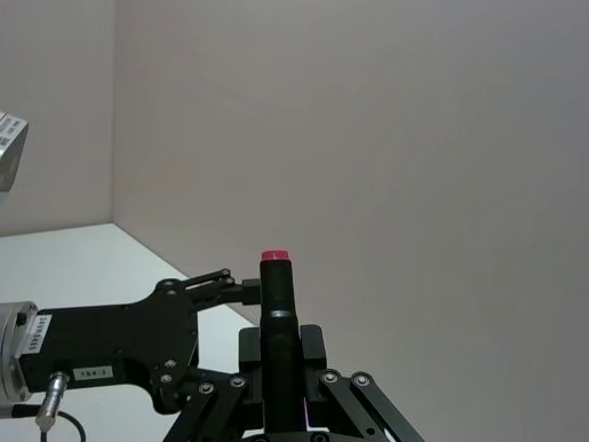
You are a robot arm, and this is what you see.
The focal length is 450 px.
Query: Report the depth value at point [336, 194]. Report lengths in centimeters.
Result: 48.8 cm
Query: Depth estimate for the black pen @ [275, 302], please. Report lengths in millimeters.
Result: 156 mm
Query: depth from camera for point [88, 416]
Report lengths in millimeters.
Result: 434 mm
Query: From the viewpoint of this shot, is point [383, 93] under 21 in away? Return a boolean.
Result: true
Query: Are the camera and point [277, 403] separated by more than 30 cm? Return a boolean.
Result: false
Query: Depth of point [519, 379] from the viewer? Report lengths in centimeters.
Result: 37.9 cm
